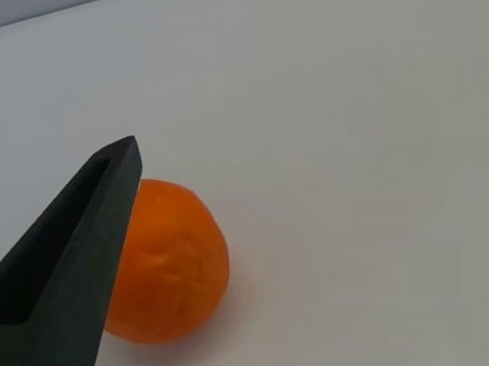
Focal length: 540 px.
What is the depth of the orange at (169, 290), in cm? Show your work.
Real size ≈ 7.1 cm
Endpoints: (157, 344), (192, 192)
Size in the image = √((192 - 157)² + (344 - 192)²) = 156 px
Depth = focal length · real size / size in the image = 540 · 7.1 / 156 = 24.6 cm
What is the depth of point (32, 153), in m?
0.42
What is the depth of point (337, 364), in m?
0.25
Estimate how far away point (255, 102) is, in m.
0.41
